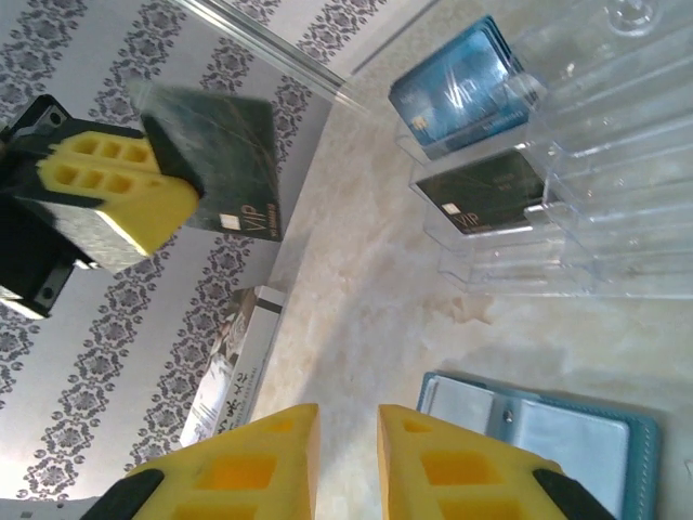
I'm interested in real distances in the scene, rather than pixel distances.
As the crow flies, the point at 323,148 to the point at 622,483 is 69 cm.
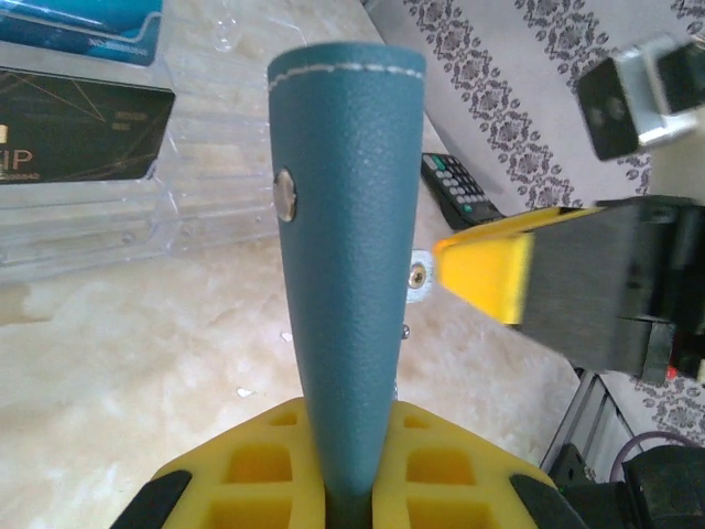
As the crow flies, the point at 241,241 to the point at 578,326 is 22 cm.
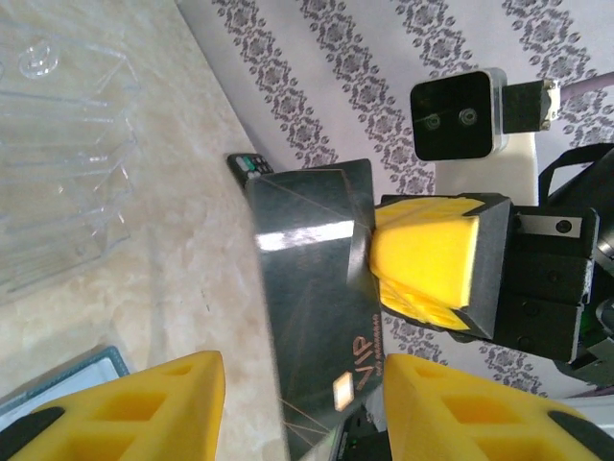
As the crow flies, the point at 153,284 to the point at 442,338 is 57 cm.
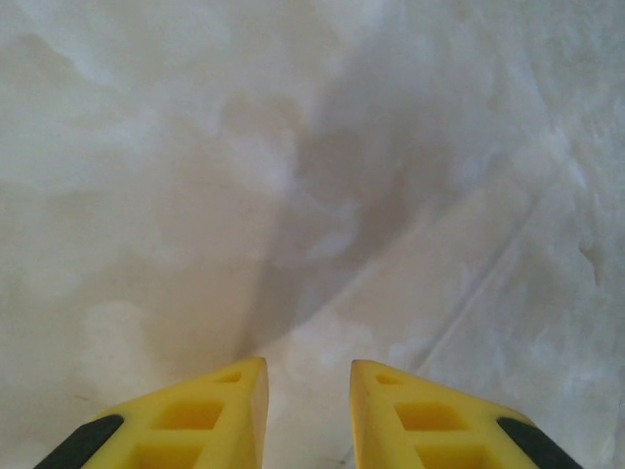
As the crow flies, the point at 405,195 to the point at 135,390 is 9 cm.
